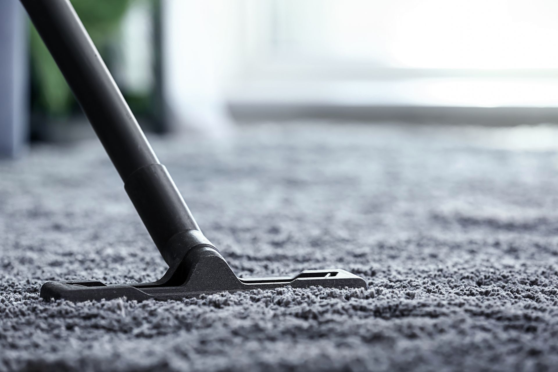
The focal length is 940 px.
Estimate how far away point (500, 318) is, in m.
0.696
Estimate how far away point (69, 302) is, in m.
0.715
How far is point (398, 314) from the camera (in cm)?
70.2
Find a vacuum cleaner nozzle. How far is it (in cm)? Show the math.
Pixel: (197, 279)
Endpoints: (41, 288), (360, 277)
Size in pixels = sqrt((360 - 41)^2 + (288 - 277)^2) = 319 px
True size ≈ 25.5 cm
Depth = focal length * true size / size in pixels = 940 * 25.5 / 319 = 75.1 cm
